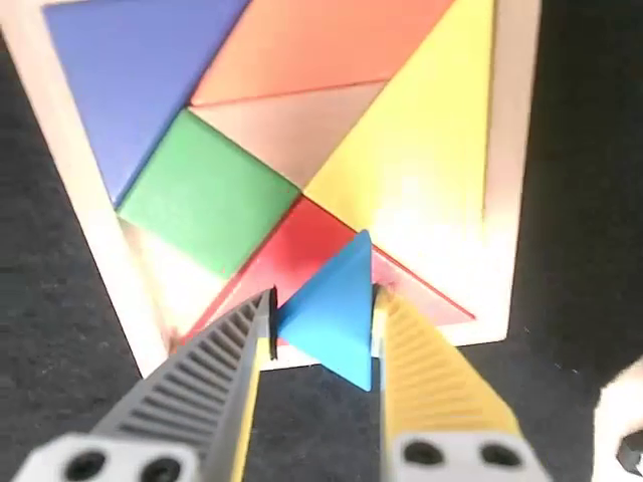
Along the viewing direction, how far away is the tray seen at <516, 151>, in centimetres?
The camera is 12.3 centimetres from the tray seen at <516, 151>.
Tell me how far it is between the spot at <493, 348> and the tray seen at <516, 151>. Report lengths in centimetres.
It's about 7.6 centimetres.
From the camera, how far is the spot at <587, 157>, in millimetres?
134 millimetres, roughly.
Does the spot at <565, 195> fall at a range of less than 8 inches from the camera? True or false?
True.
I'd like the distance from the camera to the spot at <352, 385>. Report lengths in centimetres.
The camera is 16.4 centimetres from the spot at <352, 385>.
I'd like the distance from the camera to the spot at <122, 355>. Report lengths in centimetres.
Around 15.7 centimetres.
